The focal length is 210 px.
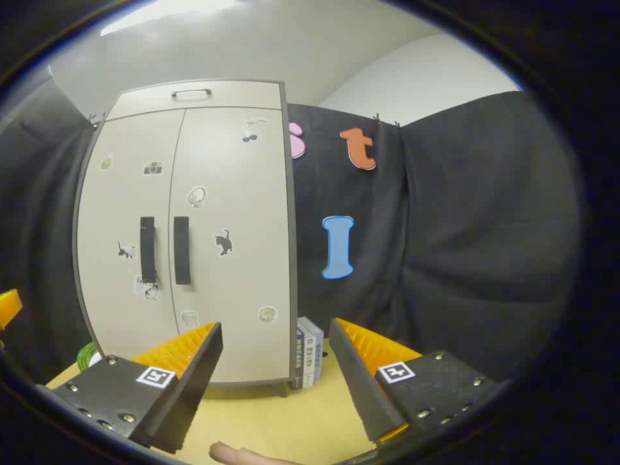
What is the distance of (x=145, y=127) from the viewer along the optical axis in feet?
1.060

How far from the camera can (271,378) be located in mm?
426

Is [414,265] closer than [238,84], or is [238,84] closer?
[238,84]

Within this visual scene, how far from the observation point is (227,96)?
0.413 m

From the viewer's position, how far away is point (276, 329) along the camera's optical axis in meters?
0.430

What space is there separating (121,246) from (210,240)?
20.9 centimetres

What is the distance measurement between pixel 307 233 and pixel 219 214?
0.495m

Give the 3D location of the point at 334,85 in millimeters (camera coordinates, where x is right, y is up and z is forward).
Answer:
(363, 1777, 1686)

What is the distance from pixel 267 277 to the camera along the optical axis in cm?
42.6

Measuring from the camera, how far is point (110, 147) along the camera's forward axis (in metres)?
0.281

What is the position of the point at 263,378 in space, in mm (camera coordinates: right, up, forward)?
(-104, -448, 417)

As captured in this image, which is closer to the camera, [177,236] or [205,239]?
[177,236]

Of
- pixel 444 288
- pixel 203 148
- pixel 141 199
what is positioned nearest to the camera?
pixel 141 199

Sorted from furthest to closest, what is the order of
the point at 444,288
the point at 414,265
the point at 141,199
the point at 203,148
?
1. the point at 414,265
2. the point at 444,288
3. the point at 203,148
4. the point at 141,199

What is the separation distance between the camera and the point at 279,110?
46.5 cm

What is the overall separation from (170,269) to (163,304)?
0.092m

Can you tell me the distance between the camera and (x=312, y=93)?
1.832 metres

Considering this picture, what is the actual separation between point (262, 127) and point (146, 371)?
0.541 m

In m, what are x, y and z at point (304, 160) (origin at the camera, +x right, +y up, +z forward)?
(-0.015, 0.361, 0.869)

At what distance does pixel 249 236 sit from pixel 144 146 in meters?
0.357

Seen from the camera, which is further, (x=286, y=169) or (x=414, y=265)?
(x=414, y=265)

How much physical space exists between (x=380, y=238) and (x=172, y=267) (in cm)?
86.8

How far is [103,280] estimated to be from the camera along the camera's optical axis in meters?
0.269
